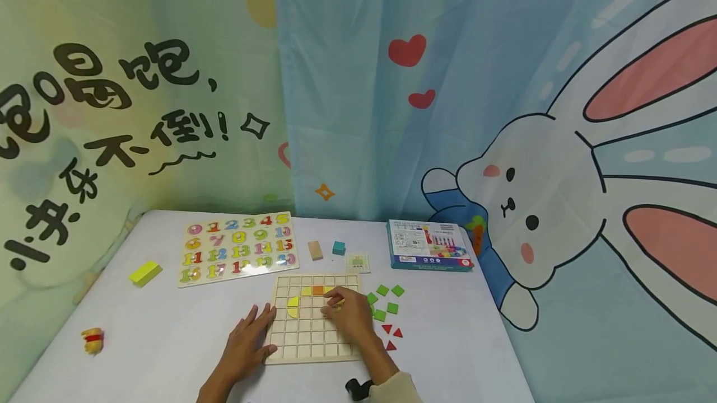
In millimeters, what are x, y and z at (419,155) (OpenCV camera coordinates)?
(190, -137, 742)

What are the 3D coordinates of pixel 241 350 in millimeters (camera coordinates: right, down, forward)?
(-198, 307, 512)

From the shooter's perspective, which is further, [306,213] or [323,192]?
[306,213]

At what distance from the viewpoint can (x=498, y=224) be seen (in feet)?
2.40

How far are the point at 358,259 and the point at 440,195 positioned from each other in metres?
0.34

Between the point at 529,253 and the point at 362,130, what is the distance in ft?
1.60

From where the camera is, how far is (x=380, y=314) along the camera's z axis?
660mm

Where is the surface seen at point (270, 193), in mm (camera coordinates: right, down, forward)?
(-244, -28, 858)

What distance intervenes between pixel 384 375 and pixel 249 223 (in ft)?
1.81

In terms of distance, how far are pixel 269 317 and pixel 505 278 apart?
576mm

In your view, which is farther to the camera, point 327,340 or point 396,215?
point 396,215

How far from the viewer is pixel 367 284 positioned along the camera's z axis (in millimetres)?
709

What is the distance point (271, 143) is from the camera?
0.71 m

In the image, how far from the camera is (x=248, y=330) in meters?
0.57

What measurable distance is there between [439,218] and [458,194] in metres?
0.14

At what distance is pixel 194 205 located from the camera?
87.1 centimetres

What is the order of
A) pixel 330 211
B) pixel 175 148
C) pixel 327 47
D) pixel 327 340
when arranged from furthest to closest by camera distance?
pixel 330 211
pixel 175 148
pixel 327 340
pixel 327 47

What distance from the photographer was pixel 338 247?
770 millimetres

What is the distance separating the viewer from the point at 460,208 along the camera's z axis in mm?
868

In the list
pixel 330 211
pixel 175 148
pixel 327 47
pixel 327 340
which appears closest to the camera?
pixel 327 47

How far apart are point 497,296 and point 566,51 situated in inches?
24.25

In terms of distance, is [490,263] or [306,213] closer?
[490,263]

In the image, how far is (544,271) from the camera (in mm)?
577
